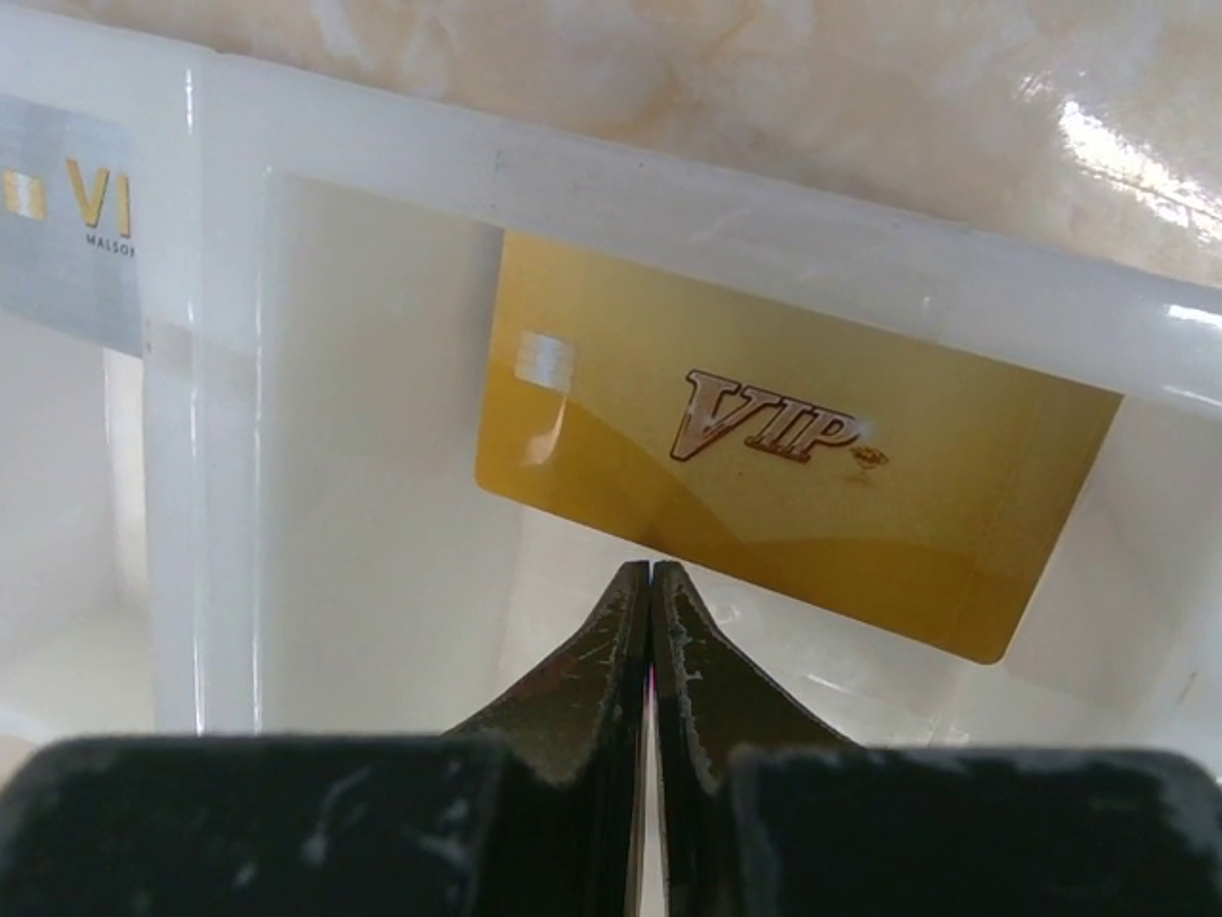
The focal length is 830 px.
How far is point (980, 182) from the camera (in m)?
0.14
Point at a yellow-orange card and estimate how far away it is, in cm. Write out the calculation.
Position in the image: (818, 453)
Endpoints: (490, 373), (1059, 531)
Size in the image = √((1059 − 490)² + (531 − 373)²) = 591 px
Real size ≈ 8.6 cm
Distance from the camera = focal length × real size ÷ size in the image = 830 × 8.6 ÷ 591 = 12.1 cm
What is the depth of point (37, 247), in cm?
17.1
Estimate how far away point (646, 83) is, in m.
0.15
